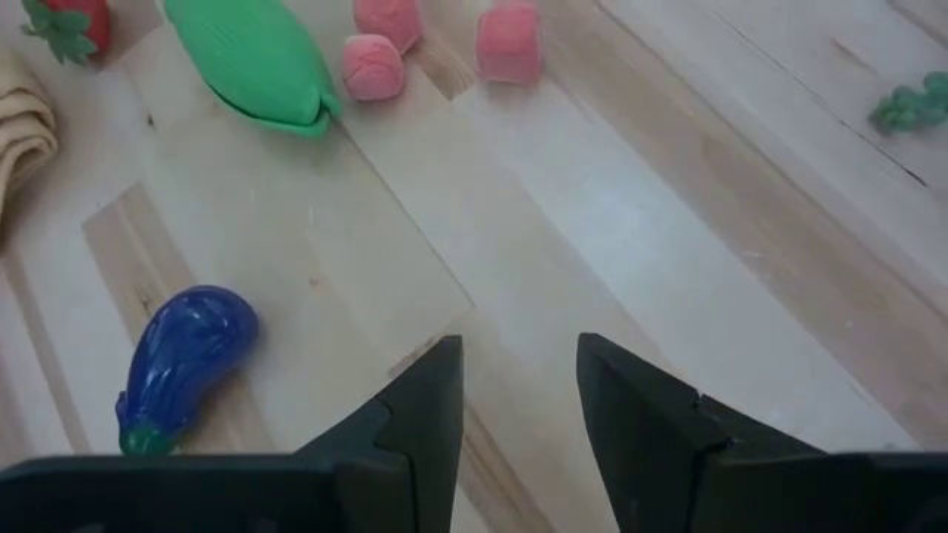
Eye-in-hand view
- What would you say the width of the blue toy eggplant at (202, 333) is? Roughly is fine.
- 0.03m.
